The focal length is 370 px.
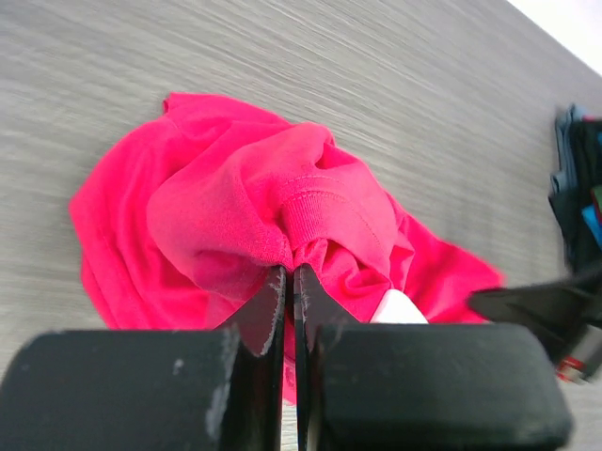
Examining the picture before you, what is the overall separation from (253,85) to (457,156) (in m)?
0.249

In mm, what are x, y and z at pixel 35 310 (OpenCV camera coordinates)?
(-158, 49, 216)

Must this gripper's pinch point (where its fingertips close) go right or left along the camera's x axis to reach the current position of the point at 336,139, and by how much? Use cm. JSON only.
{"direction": "right", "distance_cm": 3.5}

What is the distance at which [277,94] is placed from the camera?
0.318m

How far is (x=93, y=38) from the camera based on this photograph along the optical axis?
0.252m

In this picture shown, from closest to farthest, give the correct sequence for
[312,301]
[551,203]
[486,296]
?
[312,301]
[486,296]
[551,203]

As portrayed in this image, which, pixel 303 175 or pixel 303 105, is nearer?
pixel 303 175

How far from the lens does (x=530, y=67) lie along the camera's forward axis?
1.742 feet

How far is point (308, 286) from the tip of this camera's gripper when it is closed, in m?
0.033

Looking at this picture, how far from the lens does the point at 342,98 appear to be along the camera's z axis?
1.153 feet

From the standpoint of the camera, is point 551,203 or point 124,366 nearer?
point 124,366

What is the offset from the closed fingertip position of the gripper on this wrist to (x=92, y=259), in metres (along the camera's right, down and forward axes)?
(-0.123, 0.001, 0.072)

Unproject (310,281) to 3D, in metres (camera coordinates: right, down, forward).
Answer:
(0.003, 0.018, 0.122)

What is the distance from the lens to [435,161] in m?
0.402

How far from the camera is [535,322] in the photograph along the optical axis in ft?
0.987

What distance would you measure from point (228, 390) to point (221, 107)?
268 millimetres

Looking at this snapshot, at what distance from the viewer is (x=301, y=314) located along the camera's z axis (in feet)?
0.306

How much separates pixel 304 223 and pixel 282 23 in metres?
0.264

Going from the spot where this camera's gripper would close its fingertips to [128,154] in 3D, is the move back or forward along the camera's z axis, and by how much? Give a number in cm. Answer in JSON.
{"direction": "forward", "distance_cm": 8.3}

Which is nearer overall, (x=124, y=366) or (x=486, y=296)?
(x=124, y=366)

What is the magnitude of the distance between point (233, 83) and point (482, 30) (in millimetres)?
376

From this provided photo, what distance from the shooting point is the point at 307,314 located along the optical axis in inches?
3.63

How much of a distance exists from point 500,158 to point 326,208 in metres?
0.402

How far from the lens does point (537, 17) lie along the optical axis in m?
0.554

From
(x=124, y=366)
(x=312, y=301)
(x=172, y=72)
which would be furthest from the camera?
(x=172, y=72)

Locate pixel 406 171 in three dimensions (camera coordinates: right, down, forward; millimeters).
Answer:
(108, -58, 379)

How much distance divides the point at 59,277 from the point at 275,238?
16.7cm
